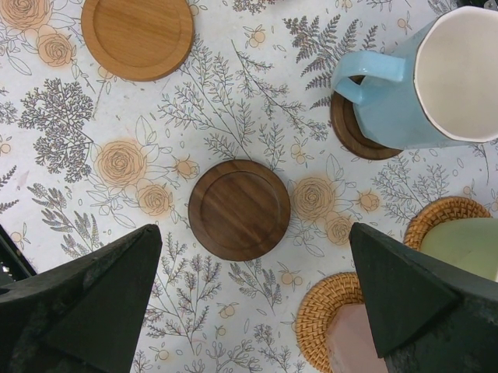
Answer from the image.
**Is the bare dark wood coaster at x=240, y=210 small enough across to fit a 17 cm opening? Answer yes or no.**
yes

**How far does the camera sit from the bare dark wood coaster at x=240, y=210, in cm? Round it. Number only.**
30

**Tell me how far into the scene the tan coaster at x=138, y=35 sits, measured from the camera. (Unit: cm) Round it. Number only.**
28

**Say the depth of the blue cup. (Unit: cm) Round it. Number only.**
25

